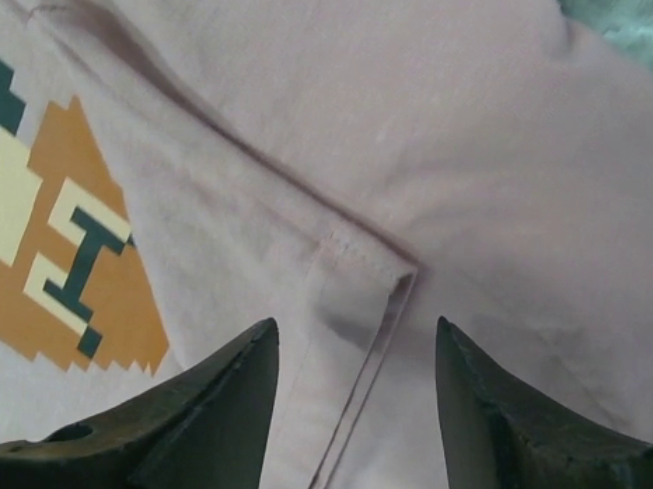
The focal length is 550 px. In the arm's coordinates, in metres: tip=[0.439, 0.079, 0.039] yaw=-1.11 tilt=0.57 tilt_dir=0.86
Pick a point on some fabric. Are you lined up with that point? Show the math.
Fabric: at (102, 240)
Going straight down, the gripper lands at: (371, 304)
Offset right in the image ≈ -0.096 m
Offset up in the image ≈ 0.012 m
Image right, in the arm's axes = (cos(yaw), sin(yaw)) = (cos(-1.11), sin(-1.11)) = (0.445, -0.896)
Image up, in the arm's axes = (-sin(yaw), cos(yaw)) = (0.896, 0.445)
Move = offset right * image right + offset up * image up = -0.096 * (0.445, -0.896) + 0.012 * (0.896, 0.445) = (-0.032, 0.091) m
Goal = tip + move = (0.439, 0.079) + (-0.032, 0.091) = (0.407, 0.170) m
Distance to move = sqrt((-0.032)^2 + 0.091^2) = 0.096 m
Lined up (within 0.02 m)? 0.096 >= 0.02, so no
